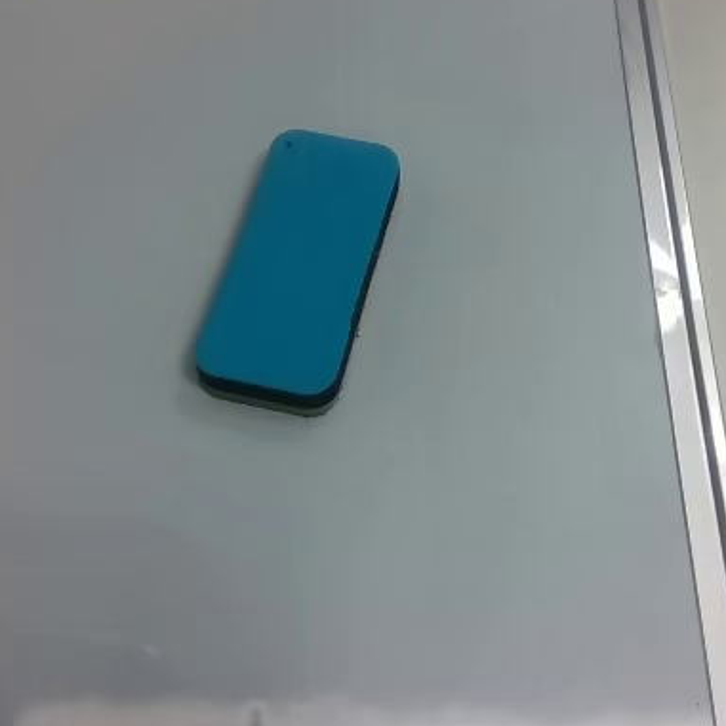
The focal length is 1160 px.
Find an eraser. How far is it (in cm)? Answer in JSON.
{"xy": [298, 273], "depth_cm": 40.5}
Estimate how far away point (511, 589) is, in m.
0.372
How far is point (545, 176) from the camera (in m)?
0.463
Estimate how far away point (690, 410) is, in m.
0.410
